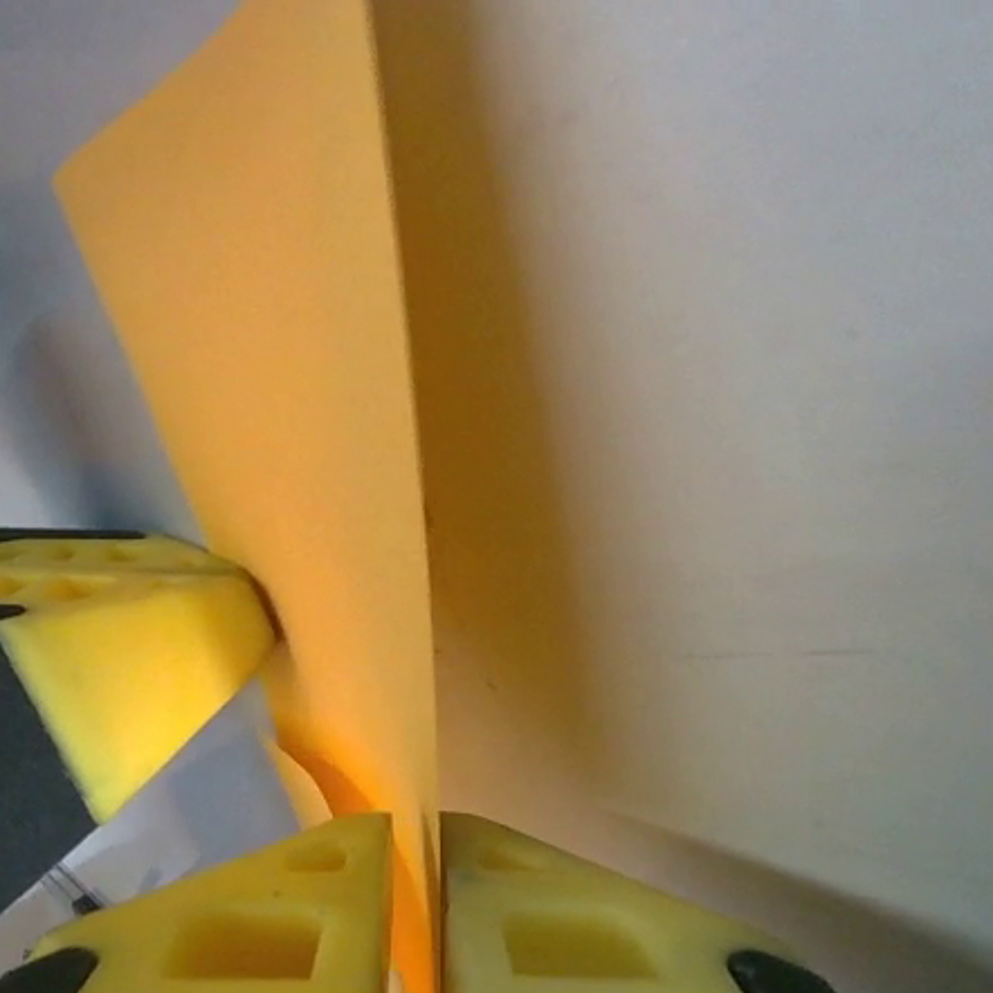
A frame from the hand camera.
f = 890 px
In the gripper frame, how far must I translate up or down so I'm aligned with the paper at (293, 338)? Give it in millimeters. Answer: up 46
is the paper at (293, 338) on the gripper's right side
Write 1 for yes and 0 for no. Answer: 0
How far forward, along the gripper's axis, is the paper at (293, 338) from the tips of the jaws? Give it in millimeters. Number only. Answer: 36
